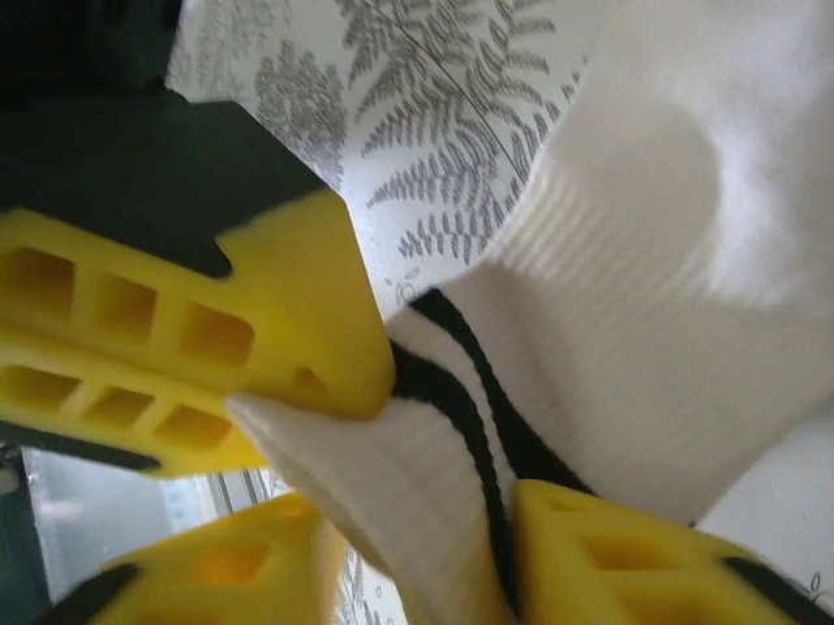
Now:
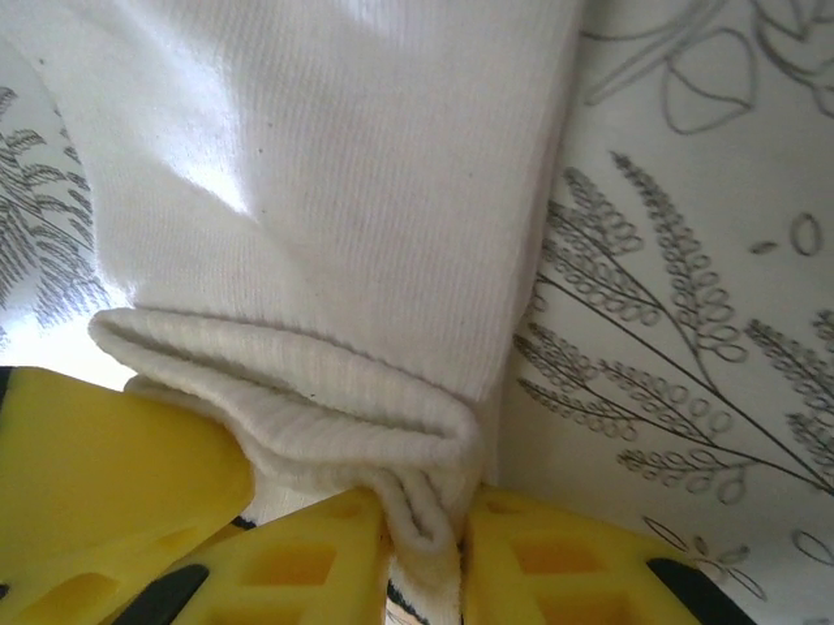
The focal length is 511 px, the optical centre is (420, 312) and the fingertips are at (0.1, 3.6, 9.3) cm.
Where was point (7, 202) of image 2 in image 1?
[457, 90]
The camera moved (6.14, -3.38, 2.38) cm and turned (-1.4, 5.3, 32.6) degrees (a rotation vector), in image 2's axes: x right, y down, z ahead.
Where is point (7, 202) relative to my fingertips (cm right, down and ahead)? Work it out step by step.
Match in image 1: (457, 90)
Lens distortion: small
Corrected for the turn = (457, 90) rotated by (1.4, -5.3, -32.6) degrees = (281, 102)
Disparity in x = 281 - 7 = 274 px
Pixels from centre = 281 - 420 = -139 px
Depth = (focal length * move right - pixels from centre * move ahead) / disparity = (511 * 6.14 - (-139) * 2.38) / 274 = (3137.54 - (-330.82)) / 274 = 3468.36 / 274 = 12.7 cm
Right of the camera ~ -10.4 cm
Down from the camera ~ -2.8 cm
Offset = (right, down, depth) - fingertips = (-10.4, -2.8, 12.7) - (0.1, 3.6, 9.3) = (-10.5, -6.4, 3.4) cm
Between the fingers? no
